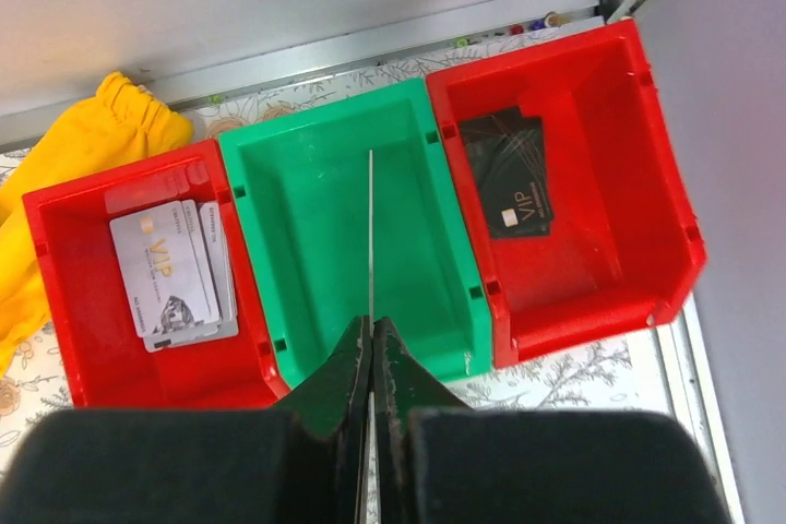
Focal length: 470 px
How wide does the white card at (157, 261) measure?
5.2 cm
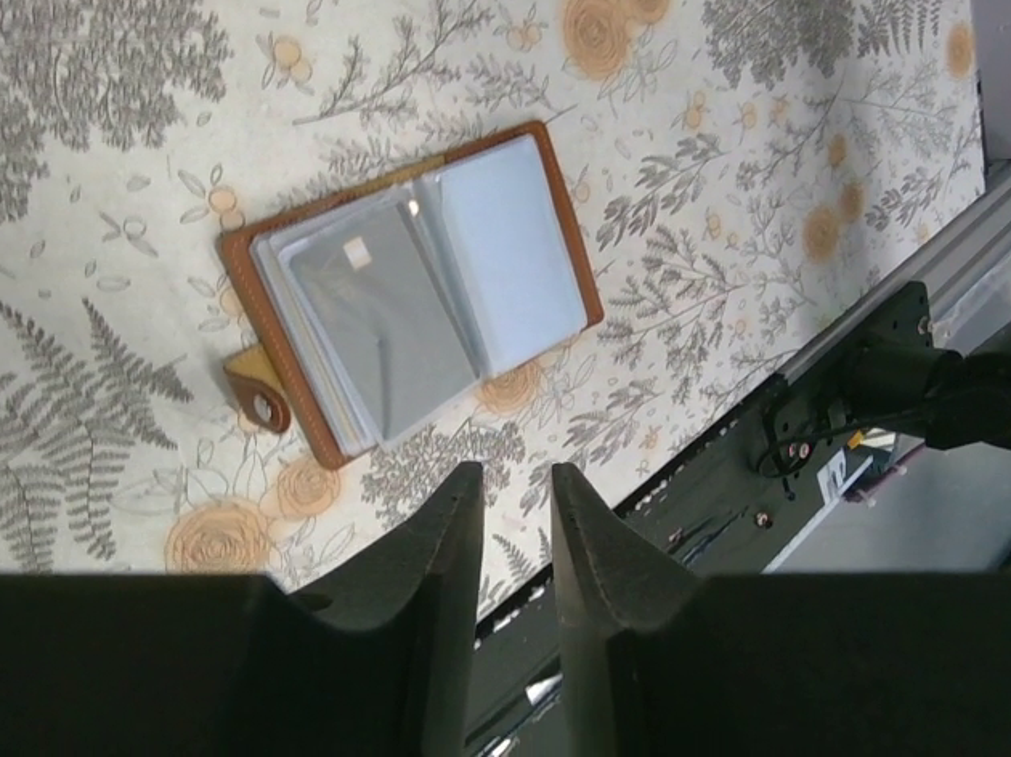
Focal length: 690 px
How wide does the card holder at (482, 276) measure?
9.8 cm
